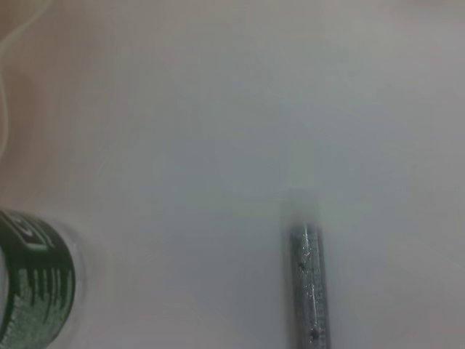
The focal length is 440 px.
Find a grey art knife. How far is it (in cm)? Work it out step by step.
Location: (309, 284)
Endpoints: (292, 288), (326, 285)
Apparent size = √((326 − 292)² + (288 − 285)²) = 34 px
Actual size ≈ 1.5 cm
Depth = focal length × actual size / apparent size = 440 × 1.5 / 34 = 19.4 cm
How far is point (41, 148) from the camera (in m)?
0.217
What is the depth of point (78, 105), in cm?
22.1
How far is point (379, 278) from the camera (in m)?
0.202
